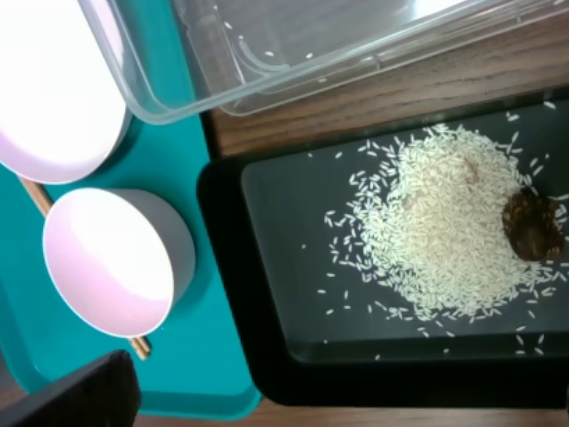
Along the approach axis, how far is the wooden chopstick located at (35,189) ahead of the jaws?
[A] 43.3 cm [B] 29.4 cm [C] 63.8 cm
[B]
fingertips to the black tray located at (313,349) under 50 cm?
[A] Yes [B] No
[A]
Is the wooden chopstick located at (35,189) leftward or rightward of the gripper?
[A] right [B] left
[B]
